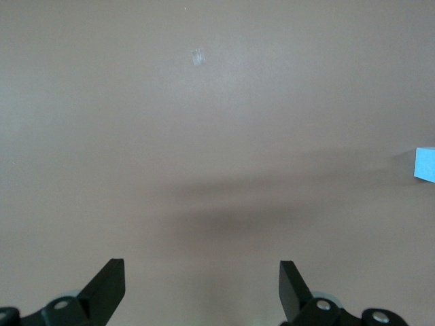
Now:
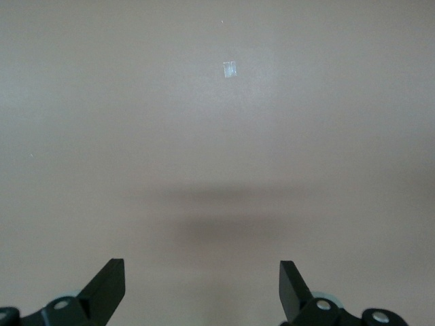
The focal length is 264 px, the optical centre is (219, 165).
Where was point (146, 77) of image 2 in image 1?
[116, 73]
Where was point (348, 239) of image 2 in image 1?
[335, 217]
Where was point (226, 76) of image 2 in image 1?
[195, 64]
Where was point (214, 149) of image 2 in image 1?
[191, 139]
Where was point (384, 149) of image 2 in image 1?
[363, 123]
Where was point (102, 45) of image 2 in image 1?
[69, 45]
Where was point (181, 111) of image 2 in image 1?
[155, 104]
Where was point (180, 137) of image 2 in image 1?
[157, 130]
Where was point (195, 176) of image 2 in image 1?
[176, 167]
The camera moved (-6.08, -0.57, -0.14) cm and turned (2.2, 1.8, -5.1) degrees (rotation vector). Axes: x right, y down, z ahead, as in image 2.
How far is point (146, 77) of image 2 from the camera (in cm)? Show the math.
In image 1: (116, 73)
Lens distortion: small
With the camera's turn undone = (116, 73) rotated by (-2.2, -1.8, 5.1) degrees = (116, 74)
Disparity in x = 116 − 146 = -30 px
Pixels from centre = 116 − 219 = -103 px
Depth = (focal length × move right − pixels from centre × move ahead) ÷ disparity = (264 × (-6.08) − (-103) × (-0.14)) ÷ (-30) = (-1605.12 − 14.42) ÷ (-30) = -1619.54 ÷ (-30) = 54.0 cm
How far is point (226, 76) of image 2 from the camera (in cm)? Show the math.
In image 1: (195, 64)
Lens distortion: small
With the camera's turn undone = (195, 64) rotated by (-2.2, -1.8, 5.1) degrees = (196, 73)
Disparity in x = 196 − 226 = -30 px
Pixels from centre = 196 − 219 = -23 px
Depth = (focal length × move right − pixels from centre × move ahead) ÷ disparity = (264 × (-6.08) − (-23) × (-0.14)) ÷ (-30) = (-1605.12 − 3.22) ÷ (-30) = -1608.34 ÷ (-30) = 53.6 cm
